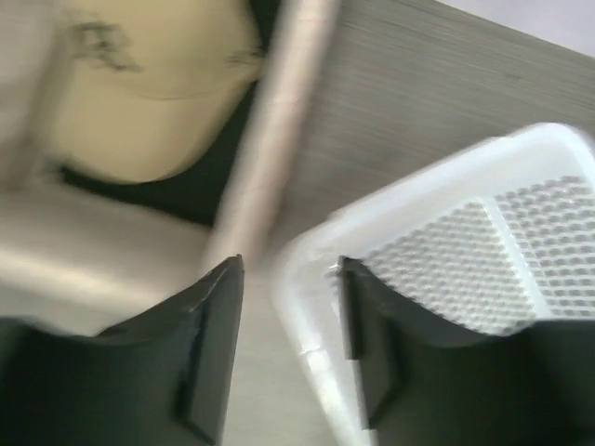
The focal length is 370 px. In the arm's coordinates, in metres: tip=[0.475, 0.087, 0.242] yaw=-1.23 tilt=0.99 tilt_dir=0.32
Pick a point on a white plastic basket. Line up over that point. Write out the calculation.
White plastic basket: at (483, 242)
Going straight down, the gripper lands at: (288, 265)
Offset right in the picture ≈ 0.202 m
Offset up in the picture ≈ 0.025 m
Picture right, in the arm's axes = (cos(yaw), sin(yaw)) = (cos(-1.23), sin(-1.23)) = (0.334, -0.942)
Picture up, in the arm's axes = (-sin(yaw), cos(yaw)) = (0.942, 0.334)
Move = offset right · picture right + offset up · picture up = 0.202 · (0.334, -0.942) + 0.025 · (0.942, 0.334) = (0.091, -0.182) m
Goal = tip + move = (0.475, 0.087) + (0.091, -0.182) = (0.566, -0.095) m
Length of the move = √(0.091² + (-0.182)²) = 0.203 m
Lined up before moving (within 0.02 m)? 0.203 ≥ 0.02, so no
